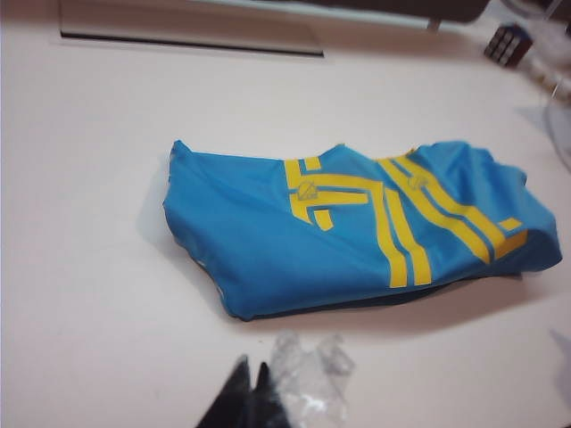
Input: For this image, determine the depth of the jersey at 357,224. Measure in centimeters. Leave out the unit.
Output: 40.6
Input: Checking: how far is the spot at pixel 301,184 from my camera right now, in centimeters? Leave out the unit.
Output: 42.3
Input: Quick one: depth of the spot at pixel 442,299, in centimeters? Leave out the unit.
Output: 40.1
Input: Depth to the spot at pixel 100,249, please. Measure in centimeters. Leave out the unit.
Output: 33.5
Input: What's the z-distance of the spot at pixel 496,98 from the camera, in centimeters? Leave out the unit.
Output: 72.9
